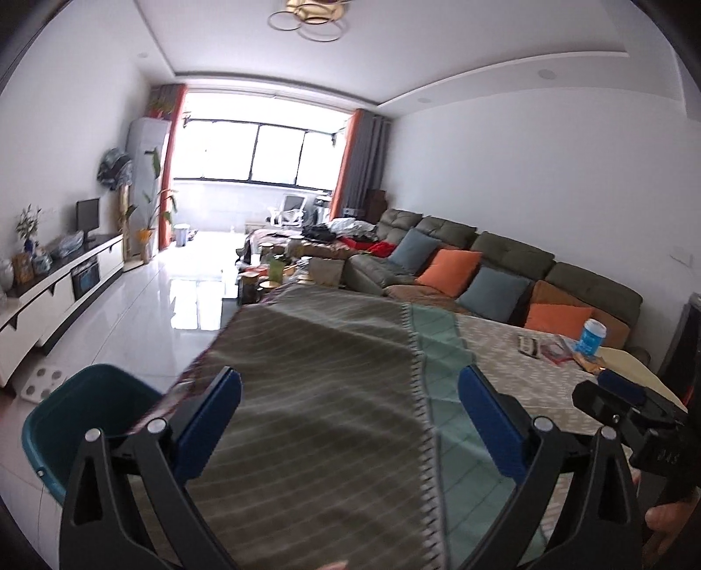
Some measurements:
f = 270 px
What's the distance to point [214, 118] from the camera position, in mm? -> ~3434 millimeters
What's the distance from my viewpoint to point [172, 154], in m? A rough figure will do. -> ~2.48 meters
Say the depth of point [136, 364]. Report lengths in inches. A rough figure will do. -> ~41 inches
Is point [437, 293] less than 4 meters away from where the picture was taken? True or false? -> true
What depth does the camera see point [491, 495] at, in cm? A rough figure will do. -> ~15 centimeters
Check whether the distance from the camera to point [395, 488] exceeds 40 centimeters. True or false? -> false
